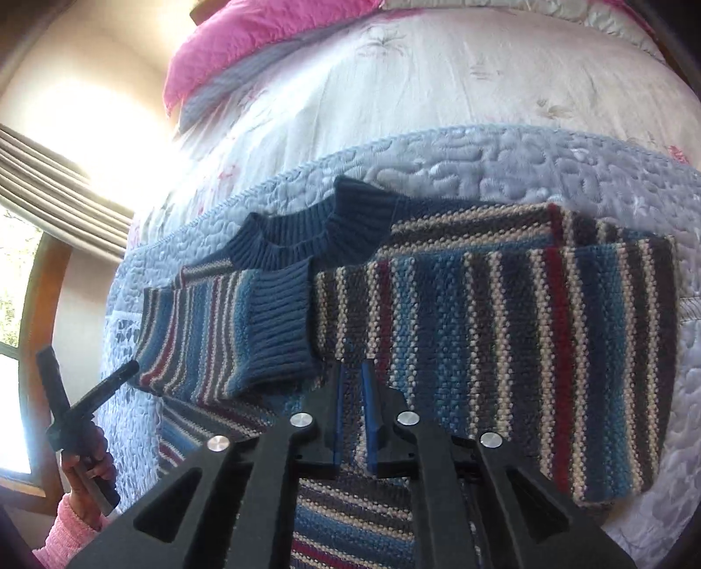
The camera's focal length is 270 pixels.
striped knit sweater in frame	YES
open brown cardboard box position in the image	not in frame
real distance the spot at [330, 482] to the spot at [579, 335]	0.19m
